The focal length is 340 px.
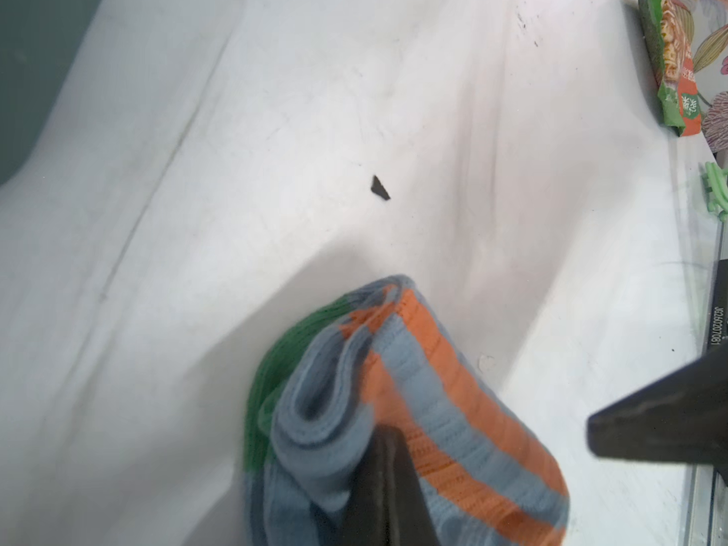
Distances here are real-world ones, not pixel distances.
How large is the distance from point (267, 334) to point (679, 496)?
274 millimetres

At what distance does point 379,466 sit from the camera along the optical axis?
80mm

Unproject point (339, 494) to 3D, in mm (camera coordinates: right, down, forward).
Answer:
(-5, 49, 82)

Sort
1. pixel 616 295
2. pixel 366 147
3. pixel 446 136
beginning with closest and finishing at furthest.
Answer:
pixel 366 147
pixel 446 136
pixel 616 295

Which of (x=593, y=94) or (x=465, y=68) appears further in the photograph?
(x=593, y=94)

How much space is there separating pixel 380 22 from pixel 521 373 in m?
0.160

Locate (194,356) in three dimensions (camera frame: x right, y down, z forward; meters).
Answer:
(-0.044, 0.020, 0.092)

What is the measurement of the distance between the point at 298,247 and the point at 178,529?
0.073 m

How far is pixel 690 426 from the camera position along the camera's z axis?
8.2 cm

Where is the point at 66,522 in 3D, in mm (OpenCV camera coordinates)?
(-63, 49, 77)

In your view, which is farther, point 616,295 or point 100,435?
point 616,295

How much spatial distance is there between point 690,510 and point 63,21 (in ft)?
1.213

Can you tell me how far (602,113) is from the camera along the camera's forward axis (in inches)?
9.48

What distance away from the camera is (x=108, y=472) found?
3.21 inches

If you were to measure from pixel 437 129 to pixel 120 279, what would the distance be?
0.129m

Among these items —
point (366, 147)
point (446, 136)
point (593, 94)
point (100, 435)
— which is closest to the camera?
point (100, 435)

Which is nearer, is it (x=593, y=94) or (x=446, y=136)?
(x=446, y=136)

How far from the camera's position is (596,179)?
21.8 cm

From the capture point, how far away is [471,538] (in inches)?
3.66

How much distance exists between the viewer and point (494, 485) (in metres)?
0.096

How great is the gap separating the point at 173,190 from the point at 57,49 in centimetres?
4.0

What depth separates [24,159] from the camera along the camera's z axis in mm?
81

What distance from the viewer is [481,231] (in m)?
0.153
